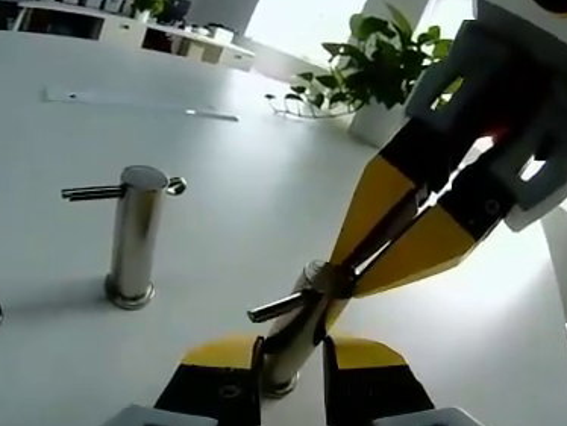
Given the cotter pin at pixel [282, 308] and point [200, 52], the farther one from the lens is point [200, 52].
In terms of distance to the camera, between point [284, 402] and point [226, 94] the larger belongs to point [226, 94].
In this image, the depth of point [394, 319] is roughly 206 millimetres.
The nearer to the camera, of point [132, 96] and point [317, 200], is point [317, 200].
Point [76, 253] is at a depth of 143 millimetres.
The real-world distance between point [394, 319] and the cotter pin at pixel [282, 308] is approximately 140 millimetres.
